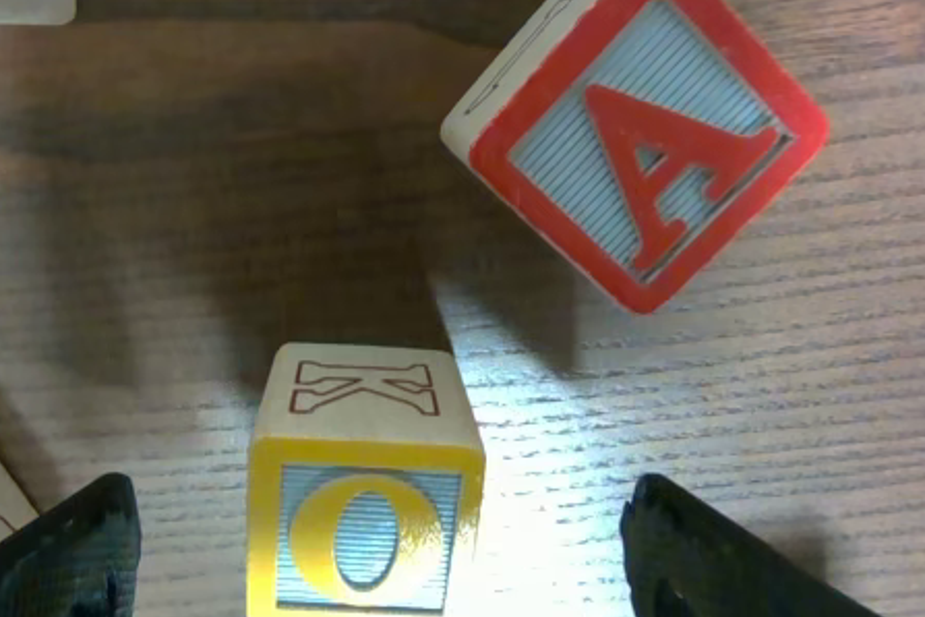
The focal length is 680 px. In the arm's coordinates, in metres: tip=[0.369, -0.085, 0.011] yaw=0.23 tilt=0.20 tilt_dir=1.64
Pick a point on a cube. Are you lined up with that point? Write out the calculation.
Cube: pixel (367, 454)
Spot straight below the gripper: (368, 513)
Error right in the picture ≈ -0.001 m
Error up in the picture ≈ 0.015 m
Picture right, in the arm's axes = (cos(yaw), sin(yaw)) = (cos(0.23), sin(0.23)) = (0.974, 0.228)
Picture up, in the arm's axes = (-sin(yaw), cos(yaw)) = (-0.228, 0.974)
Move = error right · picture right + error up · picture up = -0.001 · (0.974, 0.228) + 0.015 · (-0.228, 0.974) = (-0.004, 0.014) m
Target = tip + move = (0.369, -0.085) + (-0.004, 0.014) = (0.365, -0.071) m
Length of the move = √((-0.004)² + 0.014²) = 0.015 m
Lined up (within 0.02 m)? 0.015 < 0.02, so yes
